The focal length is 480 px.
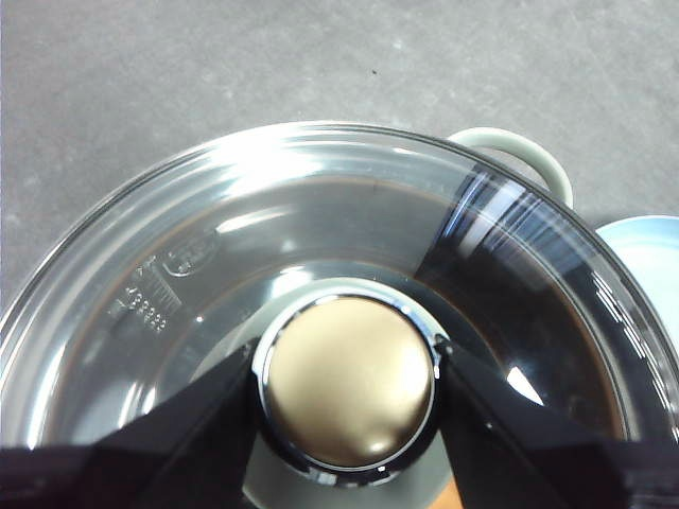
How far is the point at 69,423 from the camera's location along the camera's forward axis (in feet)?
0.564

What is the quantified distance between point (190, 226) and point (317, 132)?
2.70 inches

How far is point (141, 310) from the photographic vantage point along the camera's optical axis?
0.636 feet

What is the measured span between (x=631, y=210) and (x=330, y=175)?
27.1cm

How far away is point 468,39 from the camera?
439 millimetres

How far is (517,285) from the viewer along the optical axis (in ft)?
0.707

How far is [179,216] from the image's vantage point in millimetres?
195

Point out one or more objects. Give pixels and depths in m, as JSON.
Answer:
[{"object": "knob", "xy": [347, 383], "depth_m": 0.108}, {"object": "lid", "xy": [212, 276], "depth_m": 0.210}]

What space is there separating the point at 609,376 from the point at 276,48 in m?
0.365

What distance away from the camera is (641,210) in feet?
1.211

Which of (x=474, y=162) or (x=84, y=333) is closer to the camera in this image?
(x=84, y=333)

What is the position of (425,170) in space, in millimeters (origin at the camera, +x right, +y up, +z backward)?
(35, 38, -217)

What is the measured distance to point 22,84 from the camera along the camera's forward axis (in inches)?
15.38

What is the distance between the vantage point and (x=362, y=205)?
0.733 ft

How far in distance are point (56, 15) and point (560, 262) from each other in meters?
0.466

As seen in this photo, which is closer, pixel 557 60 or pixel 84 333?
pixel 84 333

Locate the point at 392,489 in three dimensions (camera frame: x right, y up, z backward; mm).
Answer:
(12, -61, -126)

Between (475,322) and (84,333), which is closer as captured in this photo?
(84,333)
